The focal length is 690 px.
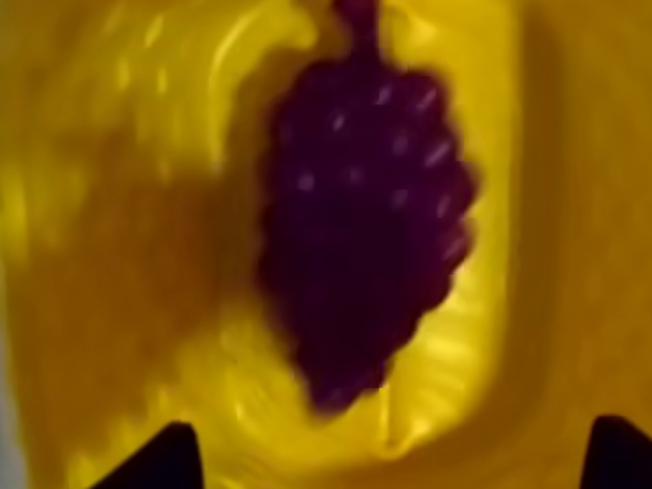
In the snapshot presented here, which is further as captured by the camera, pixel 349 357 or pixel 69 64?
pixel 349 357

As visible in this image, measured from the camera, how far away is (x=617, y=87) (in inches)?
7.61

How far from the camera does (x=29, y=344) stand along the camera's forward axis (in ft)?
0.464

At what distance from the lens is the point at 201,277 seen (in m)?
0.232

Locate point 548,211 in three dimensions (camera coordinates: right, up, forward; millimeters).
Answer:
(79, 12, 235)

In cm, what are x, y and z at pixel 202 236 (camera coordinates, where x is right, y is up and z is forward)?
(-4.2, 0.3, 23.0)

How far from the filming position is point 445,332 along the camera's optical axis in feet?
0.825

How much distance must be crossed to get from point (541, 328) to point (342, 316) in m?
0.082

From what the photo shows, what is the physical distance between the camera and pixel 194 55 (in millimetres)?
203

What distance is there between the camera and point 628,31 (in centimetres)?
18.0

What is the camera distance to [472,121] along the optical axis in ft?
0.762

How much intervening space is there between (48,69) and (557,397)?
0.204 metres

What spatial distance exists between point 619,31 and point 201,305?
162 millimetres

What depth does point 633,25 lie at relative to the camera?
177mm

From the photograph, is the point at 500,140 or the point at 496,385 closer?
the point at 500,140

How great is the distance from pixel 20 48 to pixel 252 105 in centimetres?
10.7

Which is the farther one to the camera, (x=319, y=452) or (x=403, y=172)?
(x=319, y=452)

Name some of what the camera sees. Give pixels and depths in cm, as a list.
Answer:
- yellow woven basket (48, 254): 15.0 cm
